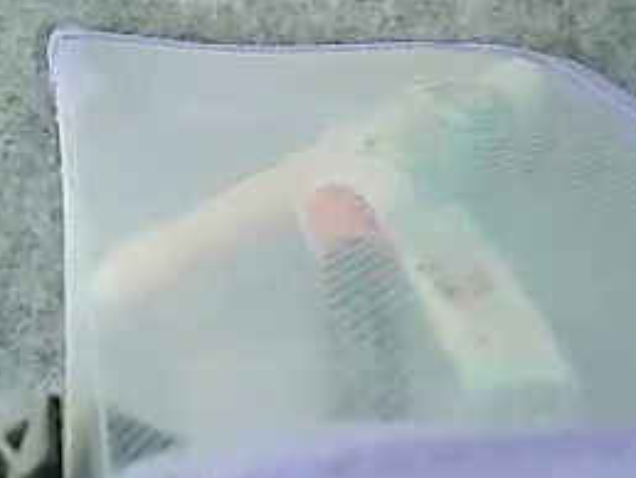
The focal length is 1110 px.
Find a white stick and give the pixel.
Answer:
(467, 274)

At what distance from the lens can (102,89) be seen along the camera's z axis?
0.290m

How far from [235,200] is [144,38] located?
63 mm

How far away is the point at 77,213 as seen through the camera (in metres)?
0.274

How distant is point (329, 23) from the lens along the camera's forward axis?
0.301 meters

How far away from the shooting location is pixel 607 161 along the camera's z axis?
10.98 inches

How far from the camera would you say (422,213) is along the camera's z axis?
263mm

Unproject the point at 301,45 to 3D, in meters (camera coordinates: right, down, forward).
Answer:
(-0.004, -0.051, 0.297)

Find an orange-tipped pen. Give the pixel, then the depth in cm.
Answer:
(336,218), 26.1 cm

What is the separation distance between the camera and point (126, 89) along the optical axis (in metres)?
0.288

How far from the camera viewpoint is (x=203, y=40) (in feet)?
0.976

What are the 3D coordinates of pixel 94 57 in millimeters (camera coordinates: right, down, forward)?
(-59, -49, 293)

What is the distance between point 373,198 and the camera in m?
0.265
